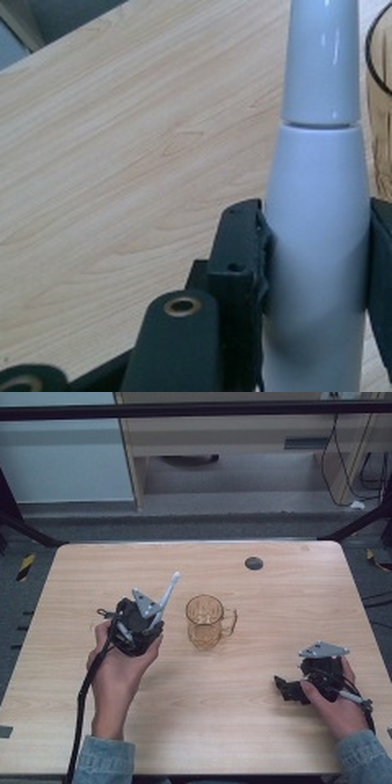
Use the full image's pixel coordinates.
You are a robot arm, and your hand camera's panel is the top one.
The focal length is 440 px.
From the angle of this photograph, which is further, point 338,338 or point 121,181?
point 121,181

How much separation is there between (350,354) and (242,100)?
0.242 metres

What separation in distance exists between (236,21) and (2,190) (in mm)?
220

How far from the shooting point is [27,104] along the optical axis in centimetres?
39.2

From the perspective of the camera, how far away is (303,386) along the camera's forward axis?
0.308ft

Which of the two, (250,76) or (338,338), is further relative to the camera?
(250,76)

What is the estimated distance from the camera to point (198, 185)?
0.288 meters

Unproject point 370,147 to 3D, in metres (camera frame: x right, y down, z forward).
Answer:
(0.107, -0.030, 0.257)

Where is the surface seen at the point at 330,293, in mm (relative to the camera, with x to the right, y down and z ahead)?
(28, 20, 88)

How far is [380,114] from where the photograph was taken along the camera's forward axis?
16.6 centimetres

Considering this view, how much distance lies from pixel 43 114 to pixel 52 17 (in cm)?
144.0

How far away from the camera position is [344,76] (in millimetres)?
82

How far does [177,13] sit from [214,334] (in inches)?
14.53

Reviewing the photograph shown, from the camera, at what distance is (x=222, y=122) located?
1.010 ft

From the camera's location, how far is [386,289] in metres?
0.080

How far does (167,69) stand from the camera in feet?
1.165

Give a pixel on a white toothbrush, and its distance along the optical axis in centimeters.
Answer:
(317, 171), 8.4 centimeters

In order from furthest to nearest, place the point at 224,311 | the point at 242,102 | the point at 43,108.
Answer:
the point at 43,108 → the point at 242,102 → the point at 224,311
